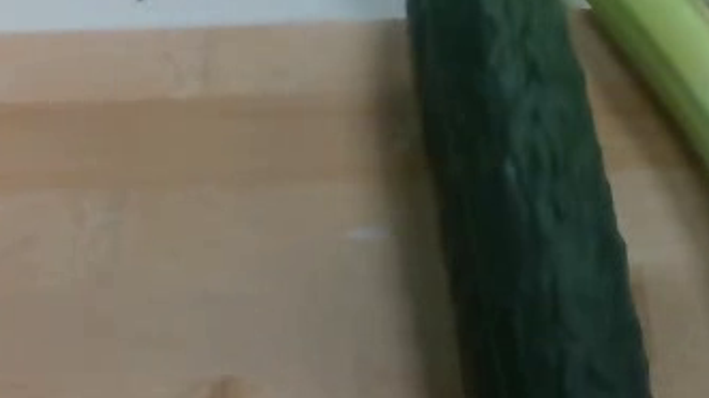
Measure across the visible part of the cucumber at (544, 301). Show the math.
Physical size ≈ 3.5 cm
Endpoints: (457, 318), (628, 285)
Size in the image = √((628 - 457)² + (318 - 285)²) = 174 px
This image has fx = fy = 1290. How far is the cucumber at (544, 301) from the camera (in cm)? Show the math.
Depth = focal length · physical size / size in the image = 1290 · 3.5 / 174 = 25.9 cm
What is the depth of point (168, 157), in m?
0.312
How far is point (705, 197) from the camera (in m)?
0.303
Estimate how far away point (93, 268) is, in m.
0.303
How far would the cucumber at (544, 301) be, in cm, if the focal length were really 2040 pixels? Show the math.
Depth = focal length · physical size / size in the image = 2040 · 3.5 / 174 = 41.0 cm
